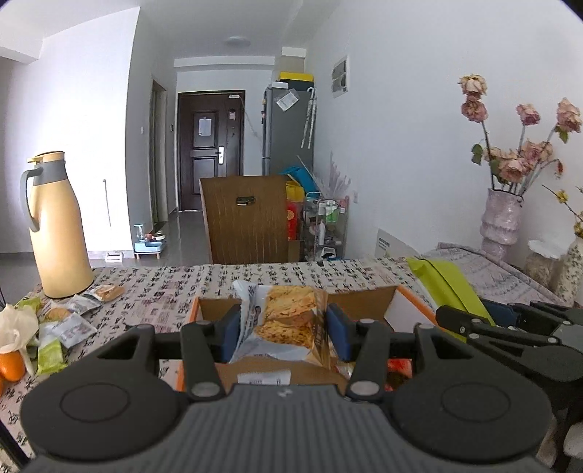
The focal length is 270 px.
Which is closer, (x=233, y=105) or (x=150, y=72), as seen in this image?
(x=150, y=72)

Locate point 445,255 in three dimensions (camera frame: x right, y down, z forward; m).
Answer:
(0.480, 0.036, 0.726)

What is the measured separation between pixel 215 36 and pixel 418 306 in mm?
3957

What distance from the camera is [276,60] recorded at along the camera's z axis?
3597 millimetres

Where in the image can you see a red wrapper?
(399, 366)

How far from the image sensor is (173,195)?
414.9 centimetres

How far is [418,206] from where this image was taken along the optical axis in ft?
4.013

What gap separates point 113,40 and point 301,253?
2.867 m

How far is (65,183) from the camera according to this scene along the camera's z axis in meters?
0.424

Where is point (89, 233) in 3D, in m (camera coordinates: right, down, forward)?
(-2.080, -0.111, 2.322)

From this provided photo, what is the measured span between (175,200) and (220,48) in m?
2.589

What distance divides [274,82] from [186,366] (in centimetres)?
322.1

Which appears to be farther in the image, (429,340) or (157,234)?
(157,234)

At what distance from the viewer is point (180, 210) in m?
4.305

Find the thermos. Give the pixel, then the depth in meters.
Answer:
[55,226], 0.404 meters

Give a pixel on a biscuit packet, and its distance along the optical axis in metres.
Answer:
(282, 320), 0.131 metres

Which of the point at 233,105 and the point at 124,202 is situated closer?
the point at 124,202

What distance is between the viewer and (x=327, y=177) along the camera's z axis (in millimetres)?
2554

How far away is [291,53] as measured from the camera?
3092 millimetres

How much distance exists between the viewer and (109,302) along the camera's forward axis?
45.2cm
